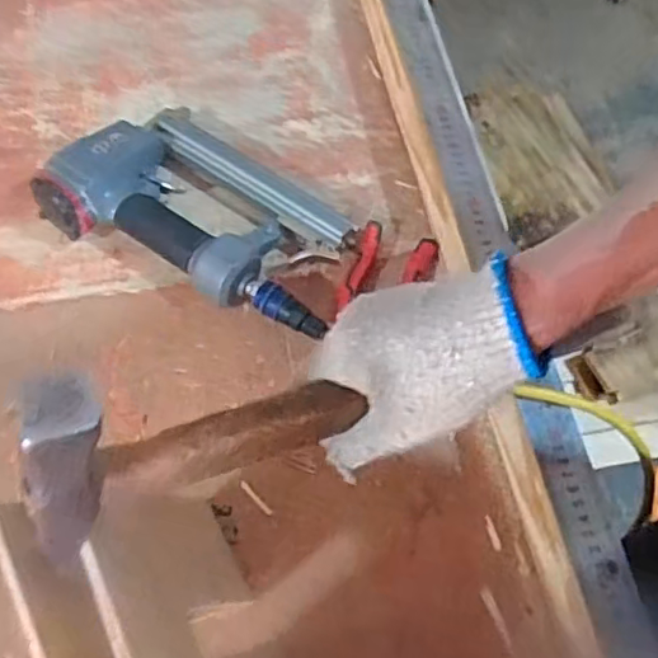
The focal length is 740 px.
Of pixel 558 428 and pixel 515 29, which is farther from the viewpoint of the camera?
pixel 515 29

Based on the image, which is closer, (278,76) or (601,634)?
(601,634)

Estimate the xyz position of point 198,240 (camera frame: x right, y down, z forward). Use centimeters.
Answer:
(-10.6, -7.1, 60.1)

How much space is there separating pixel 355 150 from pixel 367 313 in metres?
0.346

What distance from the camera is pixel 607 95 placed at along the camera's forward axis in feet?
5.896

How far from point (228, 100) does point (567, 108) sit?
1.198 meters

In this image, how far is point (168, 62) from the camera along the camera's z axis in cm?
74.8

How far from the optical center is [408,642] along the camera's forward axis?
491mm

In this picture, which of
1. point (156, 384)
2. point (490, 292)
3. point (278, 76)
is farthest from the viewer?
point (278, 76)

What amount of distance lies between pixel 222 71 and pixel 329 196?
0.618 ft

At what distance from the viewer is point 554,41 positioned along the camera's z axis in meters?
1.855

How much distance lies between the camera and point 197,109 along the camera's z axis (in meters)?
0.707

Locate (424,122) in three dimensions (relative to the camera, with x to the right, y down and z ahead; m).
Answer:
(0.082, -0.176, 0.650)

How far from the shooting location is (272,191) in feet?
2.136

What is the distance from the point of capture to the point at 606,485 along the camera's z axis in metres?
0.505

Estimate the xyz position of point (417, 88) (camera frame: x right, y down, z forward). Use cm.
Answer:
(7.7, -21.1, 66.8)

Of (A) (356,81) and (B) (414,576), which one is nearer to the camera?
(B) (414,576)

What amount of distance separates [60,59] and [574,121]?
4.130ft

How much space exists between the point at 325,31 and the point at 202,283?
33.6 cm

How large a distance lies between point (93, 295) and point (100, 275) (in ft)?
0.070

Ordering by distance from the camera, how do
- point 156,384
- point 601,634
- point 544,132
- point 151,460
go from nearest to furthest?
point 151,460 < point 601,634 < point 156,384 < point 544,132

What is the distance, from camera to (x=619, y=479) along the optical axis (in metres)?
0.502

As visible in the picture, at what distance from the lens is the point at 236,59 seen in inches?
29.66
